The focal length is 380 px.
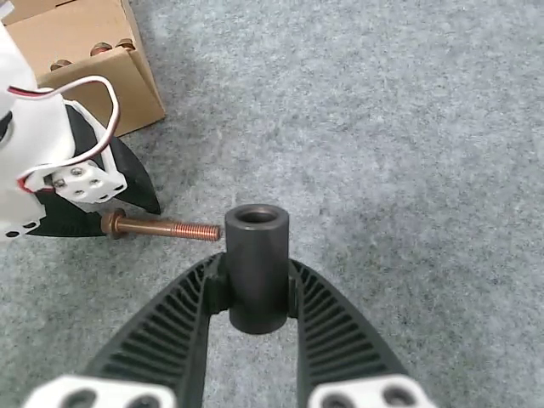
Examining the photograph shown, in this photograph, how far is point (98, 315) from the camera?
0.235 metres

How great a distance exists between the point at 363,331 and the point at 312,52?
0.875 feet

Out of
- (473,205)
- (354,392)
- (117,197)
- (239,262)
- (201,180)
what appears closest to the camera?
(354,392)

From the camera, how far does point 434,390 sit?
0.200 m

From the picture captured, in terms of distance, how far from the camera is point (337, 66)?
0.990 feet

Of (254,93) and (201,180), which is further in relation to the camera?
(254,93)

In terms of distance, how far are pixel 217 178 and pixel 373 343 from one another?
0.197m

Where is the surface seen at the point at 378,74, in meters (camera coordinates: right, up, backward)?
(0.075, 0.100, -0.295)

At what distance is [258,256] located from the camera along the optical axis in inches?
4.60

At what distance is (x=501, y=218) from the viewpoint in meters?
0.236

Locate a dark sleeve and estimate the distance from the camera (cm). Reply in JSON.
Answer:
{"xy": [257, 254], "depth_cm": 11.6}

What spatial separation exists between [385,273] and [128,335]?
0.561 feet

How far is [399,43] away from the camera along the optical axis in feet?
1.005

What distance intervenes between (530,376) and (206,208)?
208 mm

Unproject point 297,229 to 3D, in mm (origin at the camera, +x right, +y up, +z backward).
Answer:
(11, -17, -246)

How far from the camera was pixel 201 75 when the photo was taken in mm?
314

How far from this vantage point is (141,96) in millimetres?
268

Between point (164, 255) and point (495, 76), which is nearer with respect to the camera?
point (164, 255)
